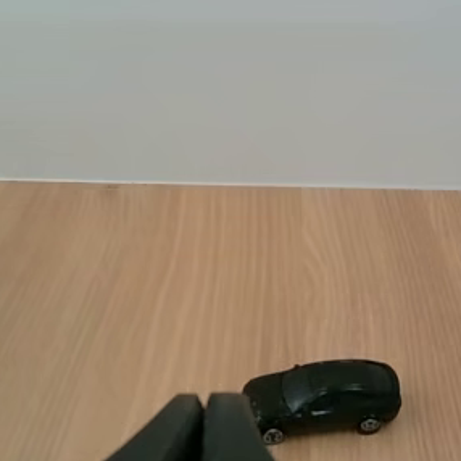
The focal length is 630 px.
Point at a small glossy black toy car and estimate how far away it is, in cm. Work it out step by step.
Pixel: (331, 394)
Edges: (318, 363), (326, 427)
Apparent size = √((326 - 318)² + (427 - 363)²) = 64 px
Actual size ≈ 2.7 cm
Distance from the camera = focal length · actual size / apparent size = 630 · 2.7 / 64 = 26.6 cm
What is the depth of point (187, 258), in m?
0.364
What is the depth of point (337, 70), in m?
0.382
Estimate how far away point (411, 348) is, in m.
0.307
